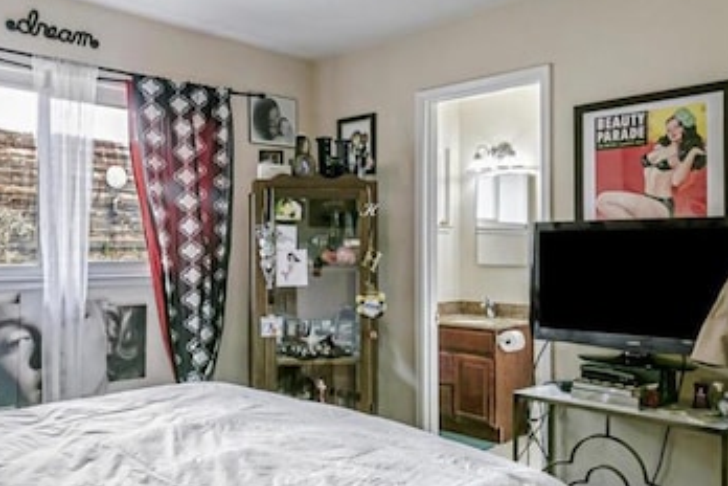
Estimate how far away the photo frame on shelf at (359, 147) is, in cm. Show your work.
Opposite edges: (363, 113), (363, 174)
True size: about 36.2 cm
Size in pixels = 174 - 113 = 61 px
Focal length: about 650 px
Depth = focal length * true size / size in pixels = 650 * 36.2 / 61 = 385.7 cm
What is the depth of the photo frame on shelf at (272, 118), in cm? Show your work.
Opposite edges: (272, 94), (272, 146)
True size: about 31.1 cm
Size in pixels = 146 - 94 = 52 px
Depth = focal length * true size / size in pixels = 650 * 31.1 / 52 = 388.8 cm
